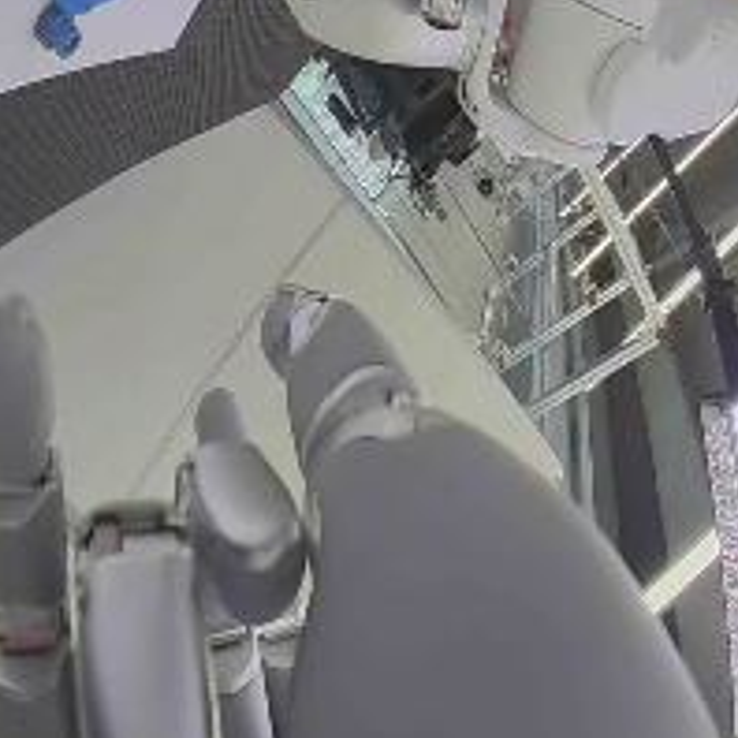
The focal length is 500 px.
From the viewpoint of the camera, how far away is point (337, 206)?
61.02 inches

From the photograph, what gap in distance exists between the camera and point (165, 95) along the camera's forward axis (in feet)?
1.541

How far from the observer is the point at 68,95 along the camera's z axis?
32.4 centimetres

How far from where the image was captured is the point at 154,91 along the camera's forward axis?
442mm

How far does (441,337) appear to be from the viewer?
1530 mm

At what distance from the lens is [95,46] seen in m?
0.305

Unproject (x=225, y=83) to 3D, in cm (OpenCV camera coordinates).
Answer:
(-17.3, -28.7, 58.5)

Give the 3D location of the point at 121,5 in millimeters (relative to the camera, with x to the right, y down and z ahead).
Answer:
(-163, -205, 295)

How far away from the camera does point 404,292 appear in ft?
4.999

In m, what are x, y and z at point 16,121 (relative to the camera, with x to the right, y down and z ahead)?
(-0.236, -0.147, 0.288)

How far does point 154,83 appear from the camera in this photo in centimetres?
43.0

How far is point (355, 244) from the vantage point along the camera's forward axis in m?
1.499

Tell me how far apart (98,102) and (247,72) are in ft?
0.941
